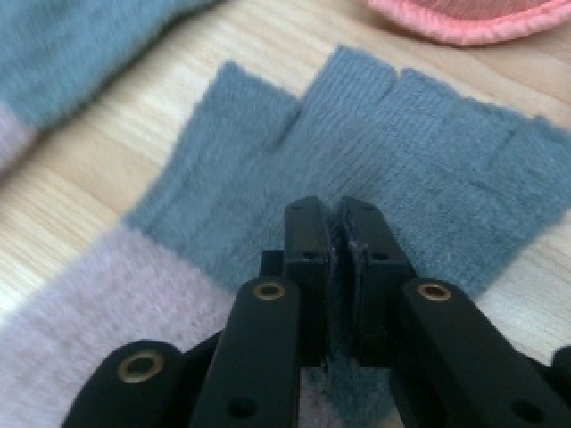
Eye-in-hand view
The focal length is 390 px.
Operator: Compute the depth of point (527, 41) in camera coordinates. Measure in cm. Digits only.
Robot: 15.1
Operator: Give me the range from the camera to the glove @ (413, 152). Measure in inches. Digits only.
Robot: 4.3
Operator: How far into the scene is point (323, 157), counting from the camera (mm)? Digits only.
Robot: 108
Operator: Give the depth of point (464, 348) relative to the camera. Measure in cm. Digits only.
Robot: 5.5
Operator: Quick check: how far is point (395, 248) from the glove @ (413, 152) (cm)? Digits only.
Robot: 4.2
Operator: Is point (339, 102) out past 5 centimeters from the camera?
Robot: Yes.
